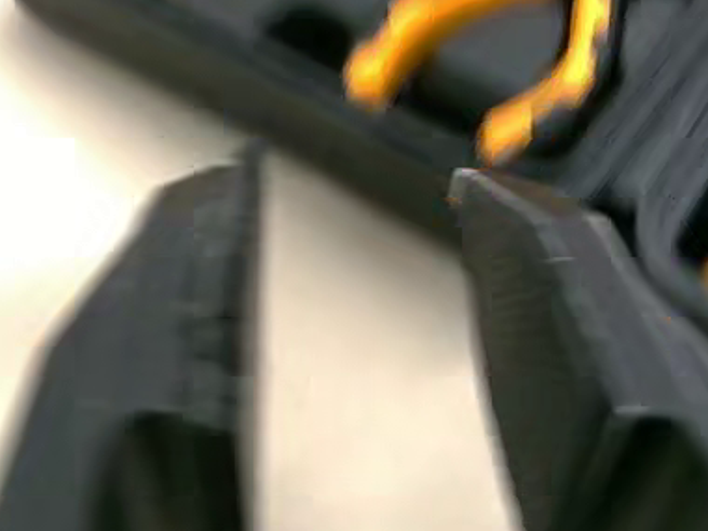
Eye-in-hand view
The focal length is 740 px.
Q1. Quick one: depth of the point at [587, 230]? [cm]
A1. 7.4 cm.

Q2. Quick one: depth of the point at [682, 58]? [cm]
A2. 14.7 cm.

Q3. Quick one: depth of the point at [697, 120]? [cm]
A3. 13.6 cm.

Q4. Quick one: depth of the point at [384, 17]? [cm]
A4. 15.5 cm.

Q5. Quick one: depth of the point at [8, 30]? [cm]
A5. 19.0 cm.

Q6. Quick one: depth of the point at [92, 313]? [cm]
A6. 6.2 cm.

